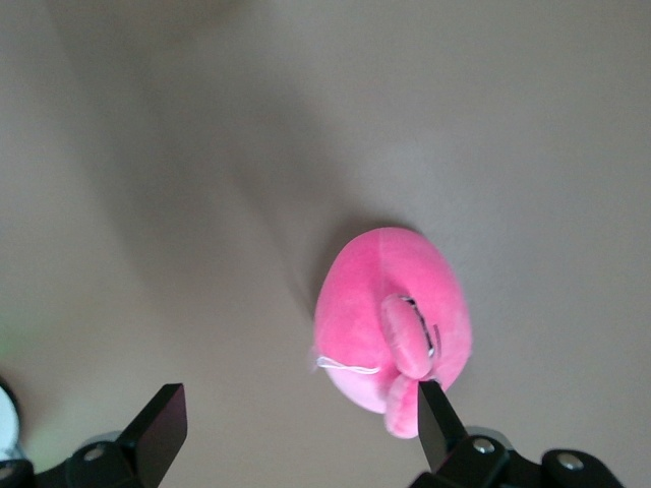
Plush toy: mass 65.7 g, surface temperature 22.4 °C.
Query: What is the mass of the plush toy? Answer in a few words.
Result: 65.7 g
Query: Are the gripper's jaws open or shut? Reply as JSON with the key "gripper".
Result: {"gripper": "open"}
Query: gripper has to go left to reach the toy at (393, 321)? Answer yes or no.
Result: No
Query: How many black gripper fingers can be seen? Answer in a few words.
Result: Two fingers
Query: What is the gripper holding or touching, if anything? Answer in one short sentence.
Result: The right finger appears to be touching a pink plush toy, but the gripper isn't clasping it.
